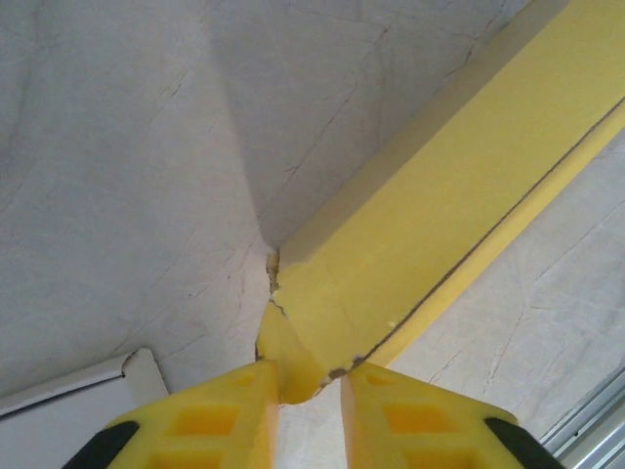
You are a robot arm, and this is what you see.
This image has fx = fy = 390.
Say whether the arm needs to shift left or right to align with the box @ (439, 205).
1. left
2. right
2
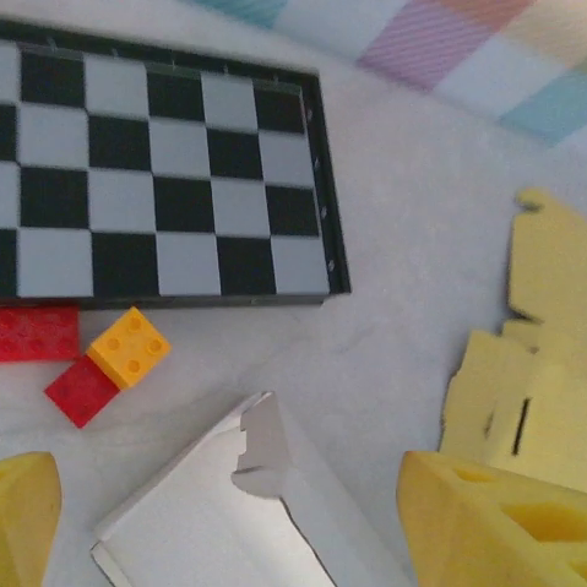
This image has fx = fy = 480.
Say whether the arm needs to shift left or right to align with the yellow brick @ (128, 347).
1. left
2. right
1
